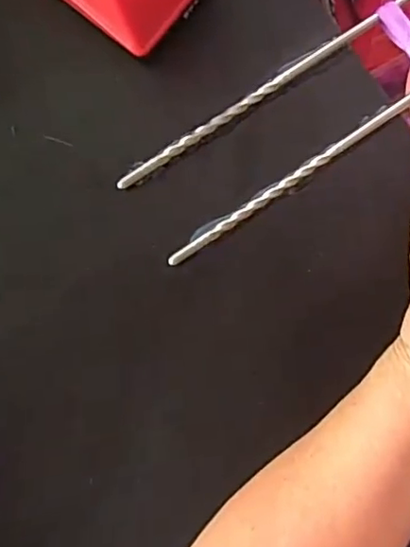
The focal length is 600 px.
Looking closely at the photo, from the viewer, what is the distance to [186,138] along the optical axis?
0.319 metres

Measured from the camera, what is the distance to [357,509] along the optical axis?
9.86 inches

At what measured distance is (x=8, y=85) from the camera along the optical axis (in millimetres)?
415

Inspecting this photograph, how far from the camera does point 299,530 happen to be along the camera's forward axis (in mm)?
255

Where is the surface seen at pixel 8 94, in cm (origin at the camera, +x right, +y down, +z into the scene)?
(-12.8, -12.1, 41.5)

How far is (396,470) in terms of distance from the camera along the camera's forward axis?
0.250m

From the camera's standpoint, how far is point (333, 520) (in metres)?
0.252

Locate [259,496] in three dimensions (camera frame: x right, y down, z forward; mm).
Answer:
(26, 100, 274)

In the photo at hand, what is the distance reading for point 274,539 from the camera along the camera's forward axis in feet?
0.849

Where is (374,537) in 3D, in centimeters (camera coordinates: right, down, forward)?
(7.4, 11.3, 25.5)

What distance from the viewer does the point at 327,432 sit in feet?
0.882

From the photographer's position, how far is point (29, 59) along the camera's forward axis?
16.18 inches
